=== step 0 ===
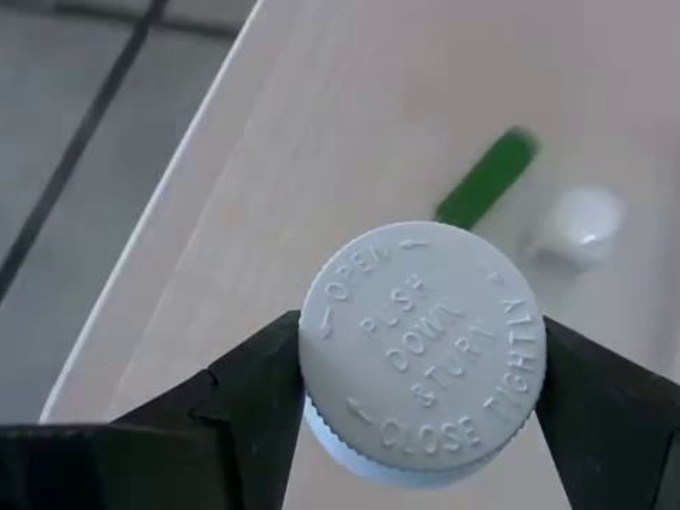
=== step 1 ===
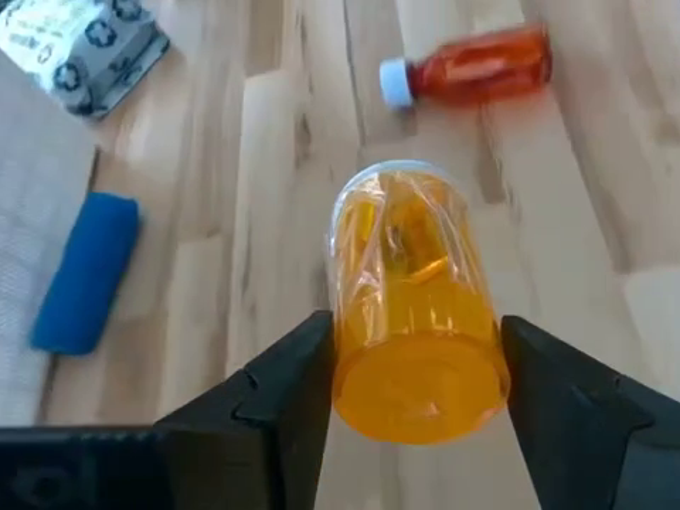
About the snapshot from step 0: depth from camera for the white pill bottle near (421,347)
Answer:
9.4 cm
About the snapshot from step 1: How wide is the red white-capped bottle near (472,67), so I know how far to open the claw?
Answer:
4.2 cm
